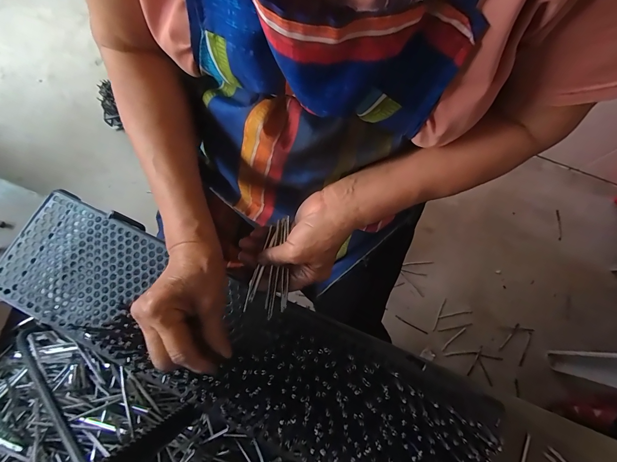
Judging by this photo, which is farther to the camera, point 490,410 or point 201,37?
point 490,410

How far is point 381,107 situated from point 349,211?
0.10m

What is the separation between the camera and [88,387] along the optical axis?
398mm

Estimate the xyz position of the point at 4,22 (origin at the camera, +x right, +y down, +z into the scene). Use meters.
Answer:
(-1.210, -0.833, 1.232)

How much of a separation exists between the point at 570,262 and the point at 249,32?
1.16m

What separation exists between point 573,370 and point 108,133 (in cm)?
161.3

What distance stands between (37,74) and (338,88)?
5.044 feet

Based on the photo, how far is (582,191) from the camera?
0.98 m

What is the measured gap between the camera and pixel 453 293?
94.7 cm

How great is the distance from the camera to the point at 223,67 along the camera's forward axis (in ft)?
0.80

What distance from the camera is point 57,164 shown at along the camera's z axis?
3.491 feet

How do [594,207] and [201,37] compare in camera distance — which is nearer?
[201,37]

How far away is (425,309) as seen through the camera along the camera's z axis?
949 mm

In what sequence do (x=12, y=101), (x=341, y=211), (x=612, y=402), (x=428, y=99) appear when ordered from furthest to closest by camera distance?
(x=12, y=101), (x=612, y=402), (x=341, y=211), (x=428, y=99)

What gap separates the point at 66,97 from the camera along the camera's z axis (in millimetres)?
1179

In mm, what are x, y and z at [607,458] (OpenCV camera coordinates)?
(370, 281, 382)

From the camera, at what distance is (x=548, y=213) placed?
3.251ft

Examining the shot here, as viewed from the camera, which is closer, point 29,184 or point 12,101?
point 29,184

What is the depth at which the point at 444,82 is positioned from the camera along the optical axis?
0.21m

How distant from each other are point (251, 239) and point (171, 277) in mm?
103

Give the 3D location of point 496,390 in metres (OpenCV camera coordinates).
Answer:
(0.516, 0.440, 0.850)

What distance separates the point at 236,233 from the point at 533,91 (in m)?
0.40

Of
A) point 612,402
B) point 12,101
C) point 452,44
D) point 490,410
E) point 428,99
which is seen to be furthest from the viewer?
point 12,101
